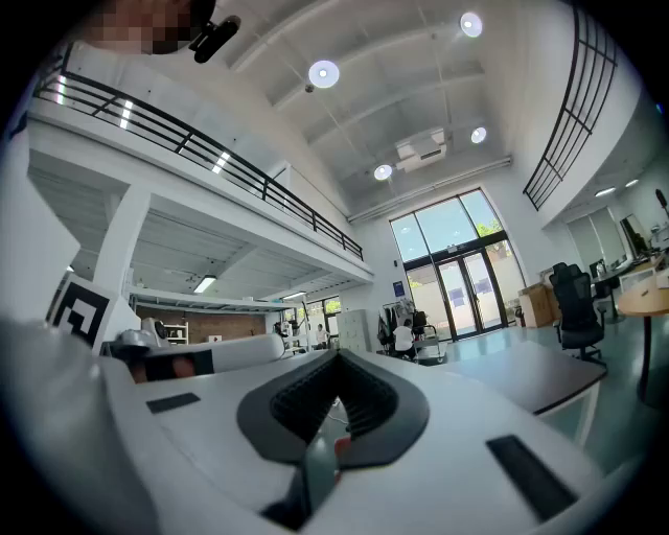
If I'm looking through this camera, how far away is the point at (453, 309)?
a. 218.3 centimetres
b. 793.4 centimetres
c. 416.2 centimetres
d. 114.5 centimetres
c. 416.2 centimetres
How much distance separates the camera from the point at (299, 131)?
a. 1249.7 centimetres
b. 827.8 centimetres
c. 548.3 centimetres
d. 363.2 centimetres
d. 363.2 centimetres
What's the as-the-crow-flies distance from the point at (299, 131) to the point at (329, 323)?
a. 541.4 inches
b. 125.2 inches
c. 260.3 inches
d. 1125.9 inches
c. 260.3 inches
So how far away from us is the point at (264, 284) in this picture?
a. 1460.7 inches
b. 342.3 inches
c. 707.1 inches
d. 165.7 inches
d. 165.7 inches
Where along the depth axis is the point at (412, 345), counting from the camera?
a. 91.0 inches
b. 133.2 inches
b. 133.2 inches
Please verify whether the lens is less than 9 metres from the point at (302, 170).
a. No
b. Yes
b. Yes
